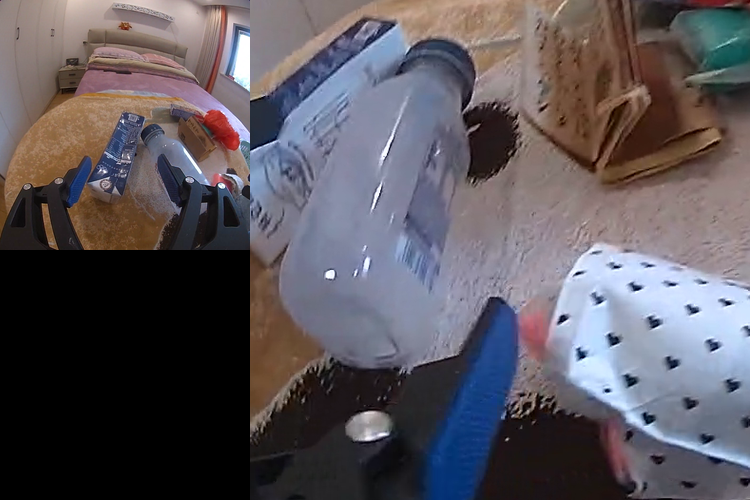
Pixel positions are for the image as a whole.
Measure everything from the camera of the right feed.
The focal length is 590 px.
Input: Which is nearer in depth, the white dotted wrapper at x=701, y=360 or the spot at pixel x=485, y=134?
Output: white dotted wrapper at x=701, y=360
Input: How far into the scene is the spot at pixel x=538, y=274, counting from the camera? In cm, please. No need to be exact. Just the number.
Output: 22
Input: Relative to the camera, is the spot at pixel x=708, y=298 farther off than the spot at pixel x=401, y=298?
Output: no
Input: Which is farther away in this picture, the spot at pixel x=485, y=354 or the spot at pixel x=353, y=69?
Output: spot at pixel x=353, y=69
Input: I want to know how far the white dotted wrapper at x=701, y=360 is from the spot at pixel x=538, y=274. In cm, please. No need to be exact. Just the number.
Output: 10
Input: camera to the spot at pixel x=603, y=194 distance pls
In cm, please. No need to be exact. Just the number.
Output: 23
